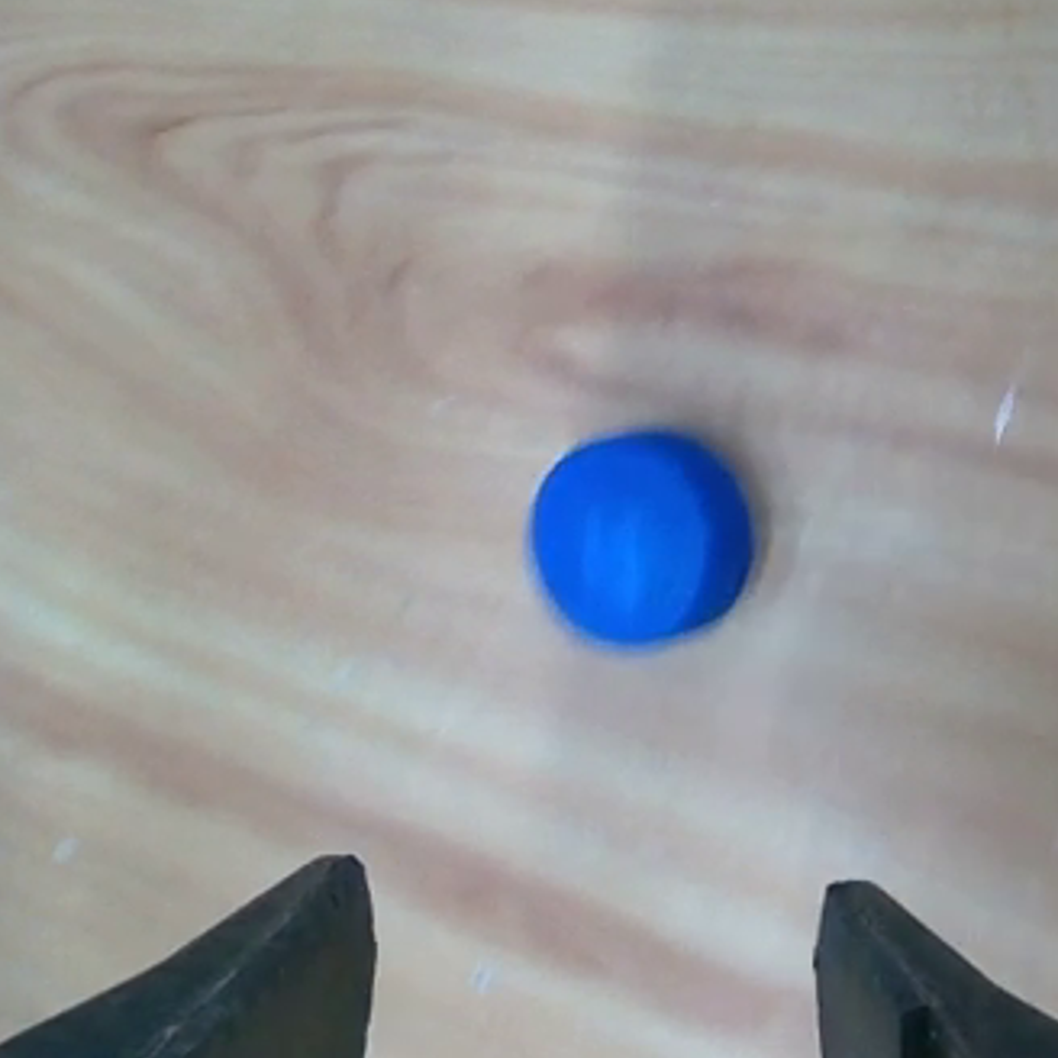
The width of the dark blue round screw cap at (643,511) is 30 millimeters.
